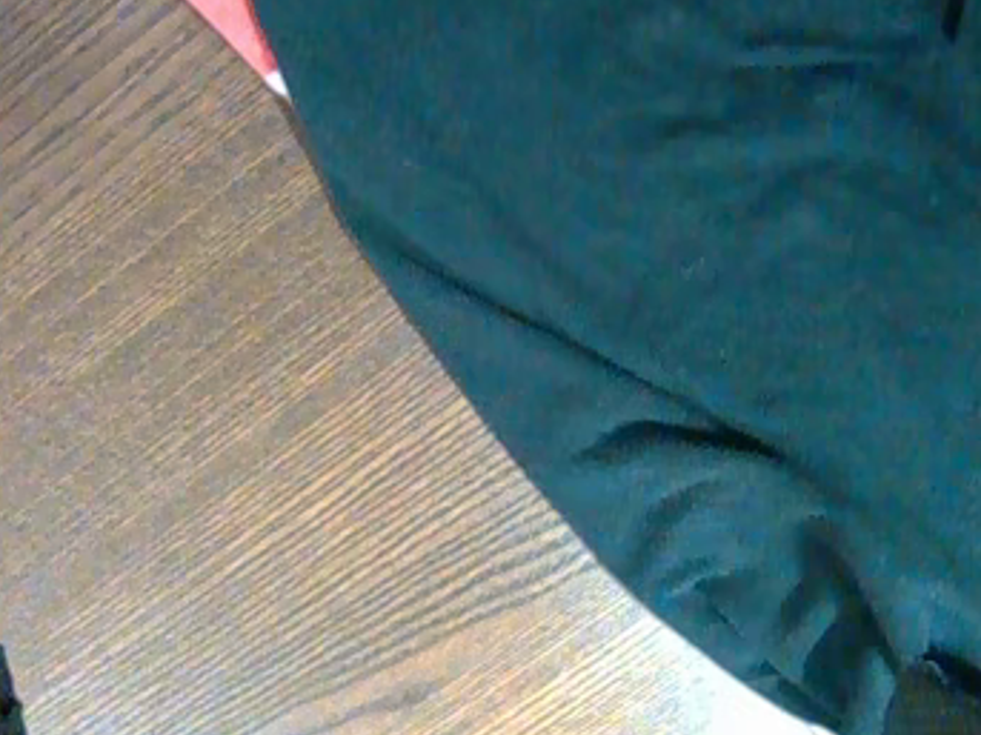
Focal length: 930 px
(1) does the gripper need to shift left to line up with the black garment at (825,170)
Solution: no
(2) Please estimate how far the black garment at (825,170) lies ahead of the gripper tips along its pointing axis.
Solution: Around 17.2 cm to go.
